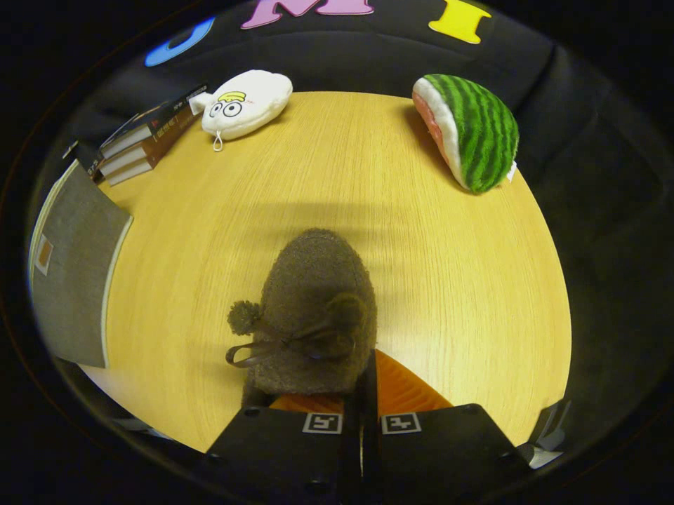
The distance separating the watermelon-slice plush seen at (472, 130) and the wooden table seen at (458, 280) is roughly 21.1 cm.
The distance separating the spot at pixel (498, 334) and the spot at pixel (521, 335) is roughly 3.4 cm.
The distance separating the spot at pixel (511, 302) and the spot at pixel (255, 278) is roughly 27.0 cm.
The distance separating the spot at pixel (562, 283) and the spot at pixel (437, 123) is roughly 30.7 cm.
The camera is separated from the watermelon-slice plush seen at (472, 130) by 20.7 cm.
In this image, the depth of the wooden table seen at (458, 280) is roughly 20.8 cm.
